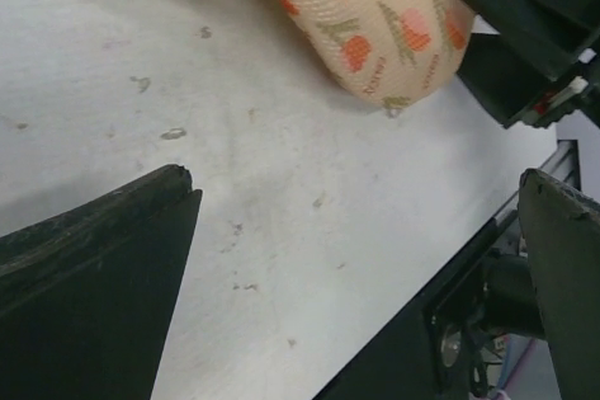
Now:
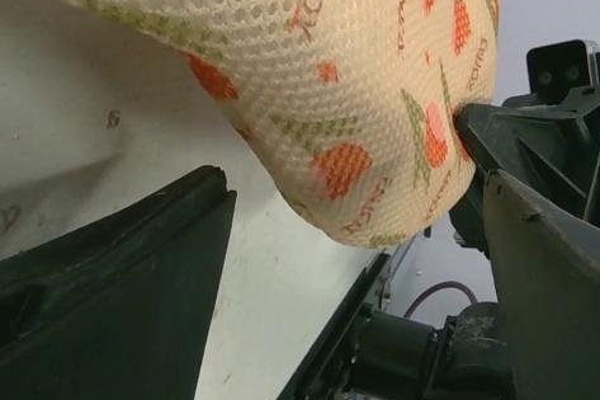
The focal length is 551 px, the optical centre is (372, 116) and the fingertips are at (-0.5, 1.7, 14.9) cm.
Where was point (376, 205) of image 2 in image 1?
[380, 75]
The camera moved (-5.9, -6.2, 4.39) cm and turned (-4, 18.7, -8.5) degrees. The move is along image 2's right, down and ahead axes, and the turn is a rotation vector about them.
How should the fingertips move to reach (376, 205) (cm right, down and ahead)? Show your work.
In image 1: (380, 75)
Lens distortion: small
With the camera's turn undone = (380, 75) rotated by (4, -18.7, 8.5) degrees = (204, 21)
Parallax in y = 21 - 205 = -184 px
Pixels from centre = 21 - 116 = -95 px
Depth = (focal length * move down - pixels from centre * move ahead) / parallax = (551 * (-6.2) - (-95) * 4.39) / (-184) = (-3416.2 - (-417.05)) / (-184) = -2999.15 / (-184) = 16.3 cm
Right of the camera = (x - centre x) * depth / focal length = (376 - 372) * 16.3 / 551 = 0.1 cm
Down from the camera = (y - centre y) * depth / focal length = (205 - 116) * 16.3 / 551 = 2.6 cm
Offset = (right, down, depth) - fingertips = (0.1, 2.6, 16.3) - (-0.5, 1.7, 14.9) = (0.6, 0.9, 1.4) cm
Would closing now pinch that exact spot? maybe
